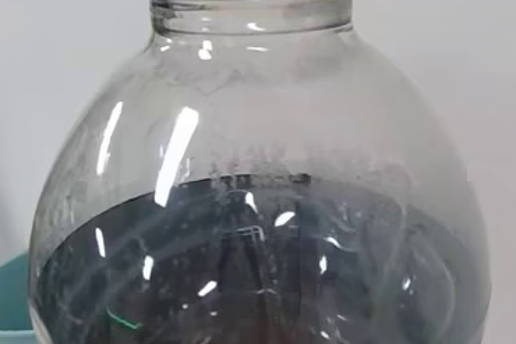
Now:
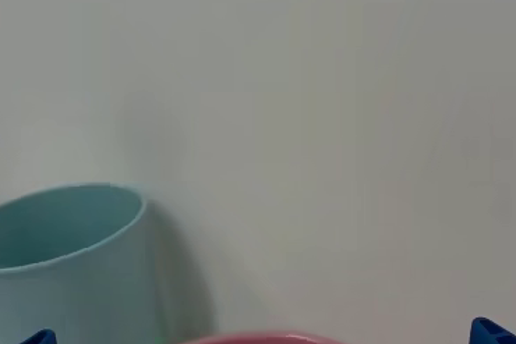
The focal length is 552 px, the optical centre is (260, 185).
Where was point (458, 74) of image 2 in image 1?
[489, 142]
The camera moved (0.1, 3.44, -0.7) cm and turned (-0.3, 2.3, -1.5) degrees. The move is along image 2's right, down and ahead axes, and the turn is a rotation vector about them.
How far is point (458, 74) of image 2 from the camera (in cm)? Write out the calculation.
In image 1: (489, 142)
Lens distortion: small
Without the rotation = (489, 142) rotated by (0.3, -2.3, 1.5) degrees = (465, 145)
Disparity in y = 145 - 74 = 71 px
Pixels from centre = 145 - 185 = -40 px
Depth = (focal length × move down - pixels from centre × move ahead) / disparity = (552 × 3.44 - (-40) × (-0.7)) / 71 = (1898.88 - 28) / 71 = 1870.88 / 71 = 26.4 cm
